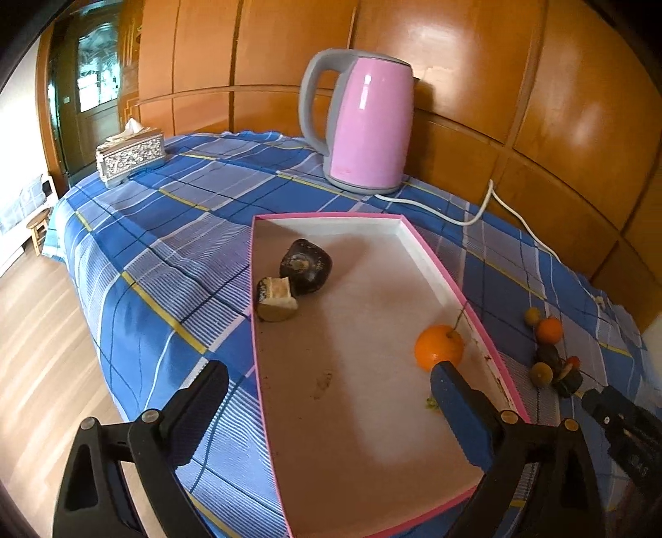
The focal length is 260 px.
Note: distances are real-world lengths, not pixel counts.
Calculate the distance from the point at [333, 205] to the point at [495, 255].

10.7 inches

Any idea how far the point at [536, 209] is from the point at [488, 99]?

10.2 inches

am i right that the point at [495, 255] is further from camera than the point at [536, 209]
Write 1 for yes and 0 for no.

0

